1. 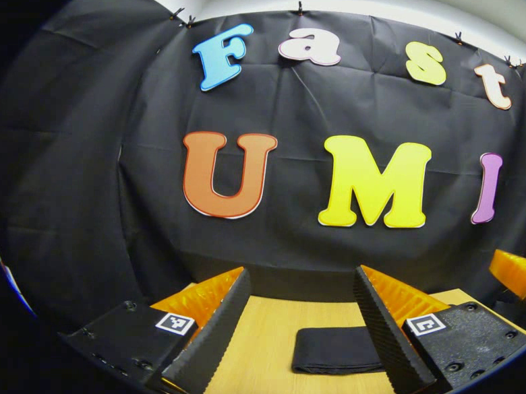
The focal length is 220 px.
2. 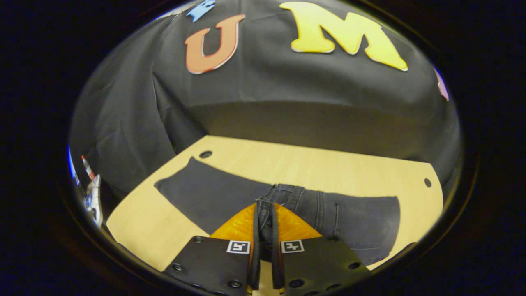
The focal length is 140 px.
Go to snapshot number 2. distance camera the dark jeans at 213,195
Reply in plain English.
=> 0.276 m from the camera.
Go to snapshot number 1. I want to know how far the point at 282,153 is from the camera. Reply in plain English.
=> Approximately 0.581 m.
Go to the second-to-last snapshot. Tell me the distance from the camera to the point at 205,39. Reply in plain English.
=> About 0.637 m.
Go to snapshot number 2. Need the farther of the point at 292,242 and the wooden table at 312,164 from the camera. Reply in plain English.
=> The wooden table at 312,164 is further.
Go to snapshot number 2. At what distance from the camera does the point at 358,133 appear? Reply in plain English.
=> Somewhere near 0.338 m.
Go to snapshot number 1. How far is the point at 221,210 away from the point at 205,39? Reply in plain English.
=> roughly 0.779 m
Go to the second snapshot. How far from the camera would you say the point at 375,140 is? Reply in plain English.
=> Somewhere near 0.320 m.
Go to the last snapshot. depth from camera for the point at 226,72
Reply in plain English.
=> About 0.397 m.
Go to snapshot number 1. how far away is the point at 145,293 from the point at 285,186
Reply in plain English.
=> Straight line: 0.756 m.
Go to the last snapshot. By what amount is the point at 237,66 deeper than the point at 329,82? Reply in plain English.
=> 0.078 m.
